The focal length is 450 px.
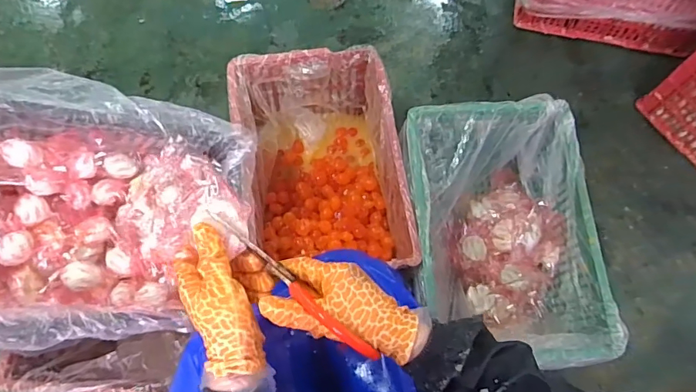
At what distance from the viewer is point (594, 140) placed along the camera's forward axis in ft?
3.71

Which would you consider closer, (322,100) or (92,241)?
(92,241)

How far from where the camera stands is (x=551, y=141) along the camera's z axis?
2.840ft

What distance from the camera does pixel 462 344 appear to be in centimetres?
38.8

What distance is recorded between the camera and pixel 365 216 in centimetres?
94.5

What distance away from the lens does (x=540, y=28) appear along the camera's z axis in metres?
1.18

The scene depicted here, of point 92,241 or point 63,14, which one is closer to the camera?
point 92,241

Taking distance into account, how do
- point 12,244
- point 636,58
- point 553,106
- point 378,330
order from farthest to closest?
point 636,58
point 553,106
point 12,244
point 378,330

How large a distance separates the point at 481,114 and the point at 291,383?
1.888ft

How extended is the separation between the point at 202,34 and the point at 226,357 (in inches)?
40.62

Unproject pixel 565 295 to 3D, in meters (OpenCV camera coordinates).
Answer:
(0.393, 0.181, 0.814)

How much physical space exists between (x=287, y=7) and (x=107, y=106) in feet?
2.28

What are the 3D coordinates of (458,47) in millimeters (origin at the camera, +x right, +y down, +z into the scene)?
(283, -376, 1194)

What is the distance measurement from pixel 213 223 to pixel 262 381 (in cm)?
14.8

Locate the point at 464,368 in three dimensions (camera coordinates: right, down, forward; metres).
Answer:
(0.098, 0.146, 0.373)

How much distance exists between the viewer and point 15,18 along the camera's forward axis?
3.953ft

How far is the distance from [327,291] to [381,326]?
0.06 metres

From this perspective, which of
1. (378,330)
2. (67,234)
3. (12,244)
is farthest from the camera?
(67,234)

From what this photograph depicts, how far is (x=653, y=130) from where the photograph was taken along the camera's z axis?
1059 mm

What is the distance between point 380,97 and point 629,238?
61.0 cm

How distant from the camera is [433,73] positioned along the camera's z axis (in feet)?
3.83

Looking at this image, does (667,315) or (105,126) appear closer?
(105,126)

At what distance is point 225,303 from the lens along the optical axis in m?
0.38
